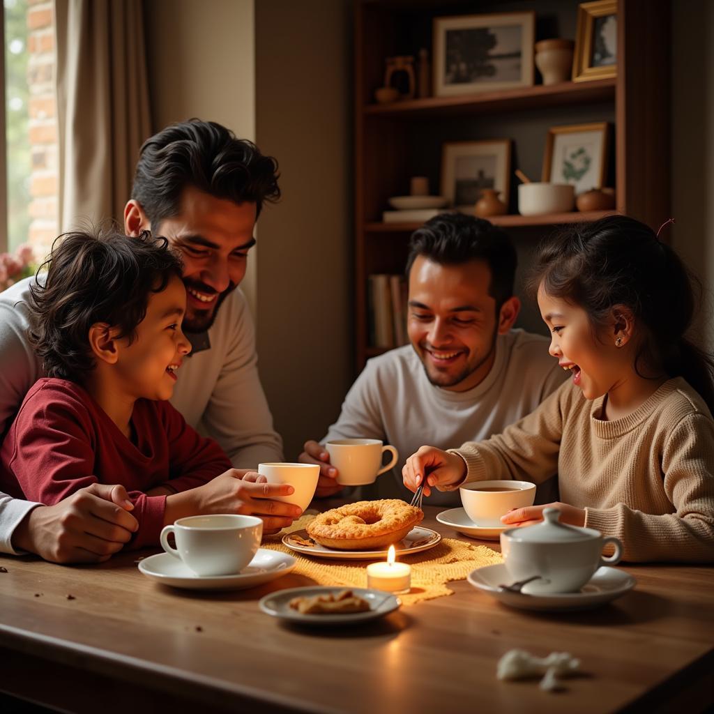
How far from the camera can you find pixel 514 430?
6.98 feet

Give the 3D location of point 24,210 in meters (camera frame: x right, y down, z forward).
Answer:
(-1.26, -0.55, 3.49)

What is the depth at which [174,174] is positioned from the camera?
223 cm

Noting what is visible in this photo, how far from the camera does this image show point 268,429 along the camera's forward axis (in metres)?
2.59

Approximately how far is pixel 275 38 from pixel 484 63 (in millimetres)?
786

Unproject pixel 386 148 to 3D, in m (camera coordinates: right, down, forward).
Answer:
(0.12, -0.84, 3.72)

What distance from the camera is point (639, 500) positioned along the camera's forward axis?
1776 millimetres

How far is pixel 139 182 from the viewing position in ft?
7.73

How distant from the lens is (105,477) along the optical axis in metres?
1.76

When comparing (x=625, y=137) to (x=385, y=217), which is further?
(x=385, y=217)

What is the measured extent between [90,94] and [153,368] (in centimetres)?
176

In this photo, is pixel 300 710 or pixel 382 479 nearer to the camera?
pixel 300 710

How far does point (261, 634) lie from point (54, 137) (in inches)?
110

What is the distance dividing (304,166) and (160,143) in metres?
1.17

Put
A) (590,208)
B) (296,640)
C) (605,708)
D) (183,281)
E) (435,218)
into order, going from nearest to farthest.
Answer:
(605,708), (296,640), (183,281), (435,218), (590,208)

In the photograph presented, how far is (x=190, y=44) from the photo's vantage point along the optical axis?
3314mm

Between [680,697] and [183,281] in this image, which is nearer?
[680,697]

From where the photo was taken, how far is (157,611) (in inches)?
49.9

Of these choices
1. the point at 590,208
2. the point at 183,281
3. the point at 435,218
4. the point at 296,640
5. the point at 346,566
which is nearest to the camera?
the point at 296,640

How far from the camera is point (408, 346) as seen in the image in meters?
2.78

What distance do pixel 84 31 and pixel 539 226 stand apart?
1798 mm

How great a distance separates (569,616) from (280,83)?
2.50 metres

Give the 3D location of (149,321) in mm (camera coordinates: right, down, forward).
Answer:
(-420, -71, 1867)
